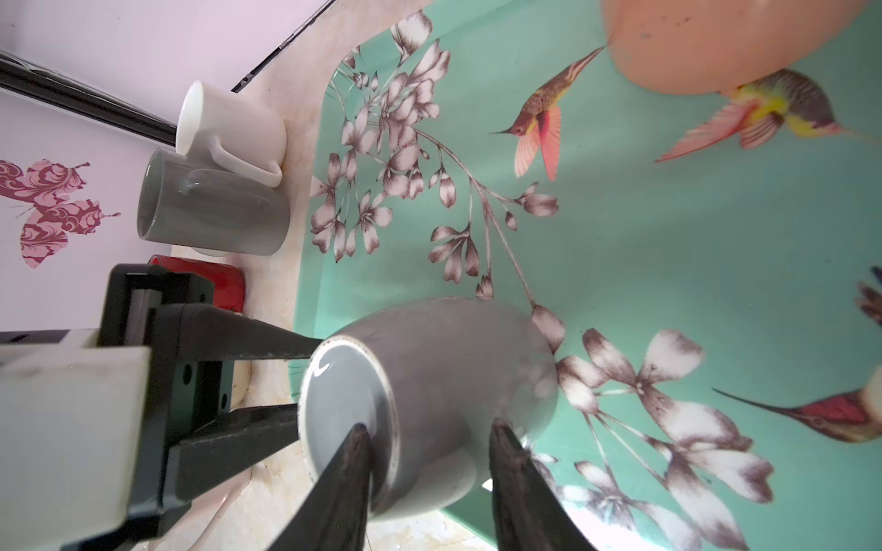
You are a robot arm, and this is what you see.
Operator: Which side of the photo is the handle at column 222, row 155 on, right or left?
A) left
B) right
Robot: A) left
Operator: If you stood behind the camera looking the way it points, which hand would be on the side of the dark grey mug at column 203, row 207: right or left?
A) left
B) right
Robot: A) left
